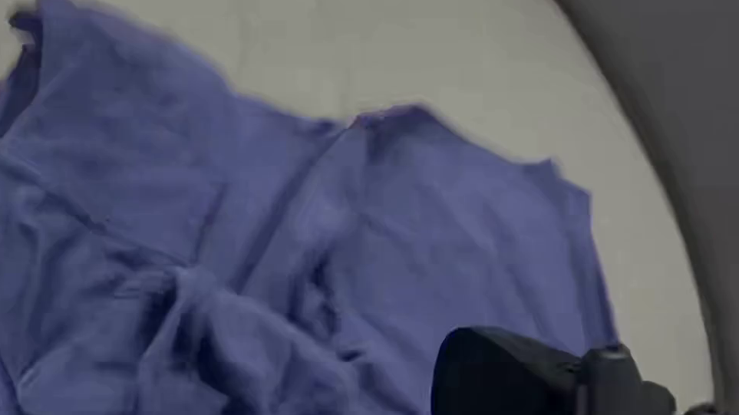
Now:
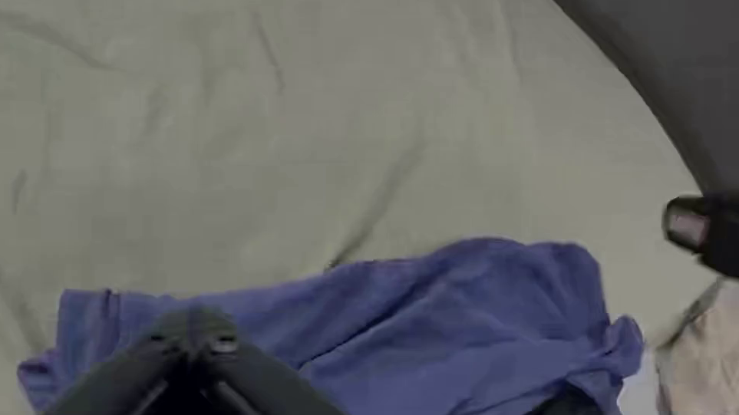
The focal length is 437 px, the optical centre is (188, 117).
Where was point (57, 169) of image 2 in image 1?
out of view
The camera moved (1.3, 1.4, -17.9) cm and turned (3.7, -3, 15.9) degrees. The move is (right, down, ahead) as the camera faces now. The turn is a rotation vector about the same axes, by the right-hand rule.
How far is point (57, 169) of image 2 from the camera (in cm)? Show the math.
Match in image 1: out of view, so can't triangulate
Depth ≈ 35.4 cm
